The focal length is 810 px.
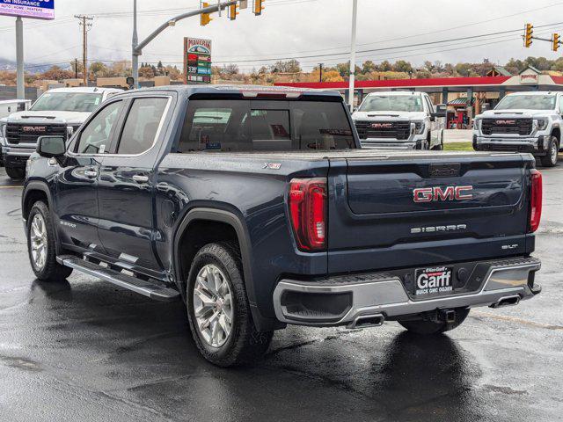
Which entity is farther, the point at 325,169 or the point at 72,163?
the point at 72,163

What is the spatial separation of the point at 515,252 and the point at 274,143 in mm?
2210

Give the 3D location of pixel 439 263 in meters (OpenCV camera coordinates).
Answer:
(1.00, 0.33, 5.09)

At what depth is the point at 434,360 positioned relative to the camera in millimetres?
5688

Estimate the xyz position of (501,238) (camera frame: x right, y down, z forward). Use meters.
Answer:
(1.48, 0.19, 5.40)

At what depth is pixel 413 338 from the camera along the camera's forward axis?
6.29 metres

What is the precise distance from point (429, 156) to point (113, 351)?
104 inches

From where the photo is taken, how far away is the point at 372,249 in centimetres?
482

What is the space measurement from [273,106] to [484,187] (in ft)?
6.92

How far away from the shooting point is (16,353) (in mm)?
5699

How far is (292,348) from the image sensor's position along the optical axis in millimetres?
5922

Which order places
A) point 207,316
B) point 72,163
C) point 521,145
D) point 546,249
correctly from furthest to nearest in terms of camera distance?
1. point 521,145
2. point 546,249
3. point 72,163
4. point 207,316

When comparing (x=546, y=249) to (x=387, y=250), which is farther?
(x=546, y=249)

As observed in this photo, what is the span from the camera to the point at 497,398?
4.89 meters

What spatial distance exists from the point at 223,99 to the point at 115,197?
1.20 metres

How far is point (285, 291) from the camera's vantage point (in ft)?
15.5

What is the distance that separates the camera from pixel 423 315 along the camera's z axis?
17.0 ft

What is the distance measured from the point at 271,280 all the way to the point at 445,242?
1154mm

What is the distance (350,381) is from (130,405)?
1412 mm

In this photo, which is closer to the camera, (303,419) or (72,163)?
(303,419)

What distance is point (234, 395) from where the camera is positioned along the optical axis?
4902 mm

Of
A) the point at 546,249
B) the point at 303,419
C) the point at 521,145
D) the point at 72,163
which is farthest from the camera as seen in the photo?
the point at 521,145

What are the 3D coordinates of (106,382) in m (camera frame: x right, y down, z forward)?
(-1.11, 1.09, 5.11)
